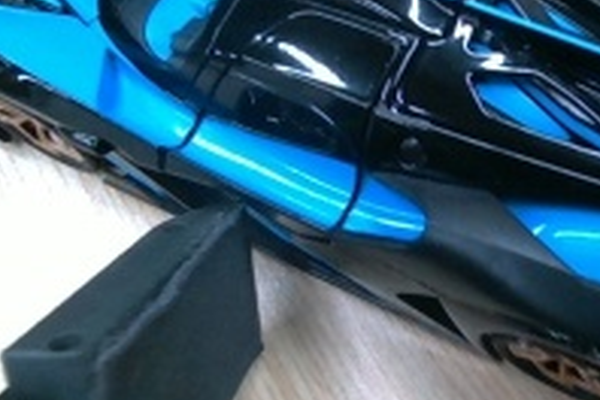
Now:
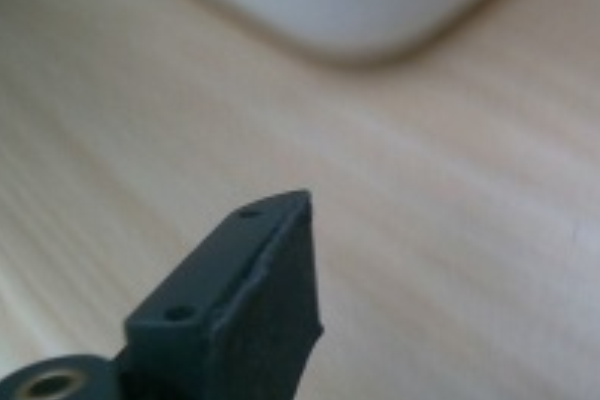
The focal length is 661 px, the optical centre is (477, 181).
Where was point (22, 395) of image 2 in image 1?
on the gripper
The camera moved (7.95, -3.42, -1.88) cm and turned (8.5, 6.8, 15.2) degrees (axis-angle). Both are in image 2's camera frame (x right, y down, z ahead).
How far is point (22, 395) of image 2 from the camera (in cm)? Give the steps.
In image 1: it moves with the camera, so can't triangulate
Estimated depth: about 5.4 cm
